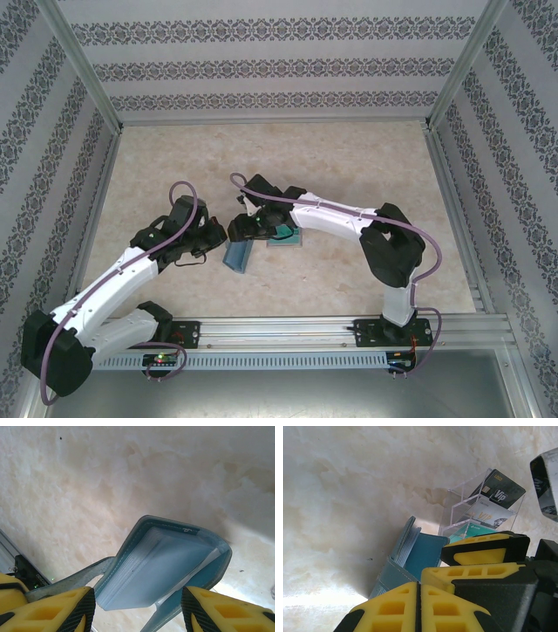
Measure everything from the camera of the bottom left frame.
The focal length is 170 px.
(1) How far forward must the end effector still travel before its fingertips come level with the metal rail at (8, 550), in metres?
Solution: 0.273 metres
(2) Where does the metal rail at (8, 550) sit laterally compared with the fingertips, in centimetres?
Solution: Left by 30.8 centimetres
